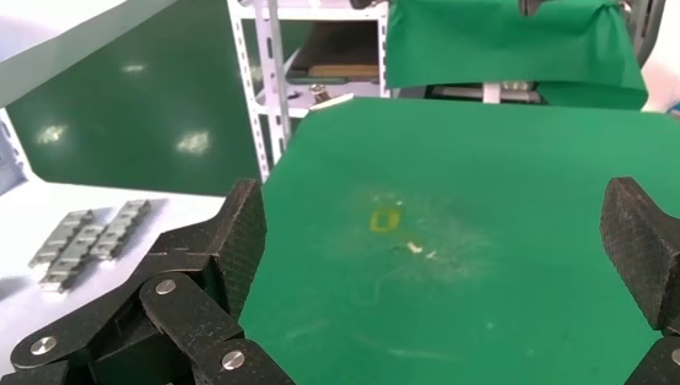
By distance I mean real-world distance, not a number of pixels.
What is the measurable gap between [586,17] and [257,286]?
106.1 centimetres

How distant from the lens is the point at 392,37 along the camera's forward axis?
1195 millimetres

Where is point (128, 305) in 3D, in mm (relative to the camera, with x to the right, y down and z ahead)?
(-42, 22, 112)

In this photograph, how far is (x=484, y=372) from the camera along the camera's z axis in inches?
17.17

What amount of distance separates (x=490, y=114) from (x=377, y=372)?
1.442ft

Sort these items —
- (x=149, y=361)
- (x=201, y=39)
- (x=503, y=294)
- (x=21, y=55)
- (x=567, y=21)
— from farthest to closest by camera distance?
1. (x=201, y=39)
2. (x=567, y=21)
3. (x=503, y=294)
4. (x=21, y=55)
5. (x=149, y=361)

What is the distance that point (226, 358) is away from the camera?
9.2cm

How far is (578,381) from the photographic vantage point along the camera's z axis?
421 mm

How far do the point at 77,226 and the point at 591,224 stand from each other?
655 mm

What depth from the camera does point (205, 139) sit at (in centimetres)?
224.2

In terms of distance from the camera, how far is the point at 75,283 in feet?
2.287

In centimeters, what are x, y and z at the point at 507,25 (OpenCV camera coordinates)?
(39.3, -39.3, 119.9)

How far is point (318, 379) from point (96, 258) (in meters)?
0.414

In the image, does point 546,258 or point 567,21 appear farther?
point 567,21

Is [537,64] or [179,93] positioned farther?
[179,93]

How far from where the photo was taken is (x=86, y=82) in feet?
8.831

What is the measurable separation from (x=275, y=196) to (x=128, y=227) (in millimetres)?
252

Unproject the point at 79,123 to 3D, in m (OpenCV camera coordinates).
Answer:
(-1.111, -0.302, 2.391)

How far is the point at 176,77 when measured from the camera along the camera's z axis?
2676 mm

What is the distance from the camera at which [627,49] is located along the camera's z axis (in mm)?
1204

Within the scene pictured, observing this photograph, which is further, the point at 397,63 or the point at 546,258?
the point at 397,63

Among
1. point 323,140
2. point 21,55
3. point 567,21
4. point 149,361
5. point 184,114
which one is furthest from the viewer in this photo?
point 184,114

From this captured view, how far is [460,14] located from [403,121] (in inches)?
22.78
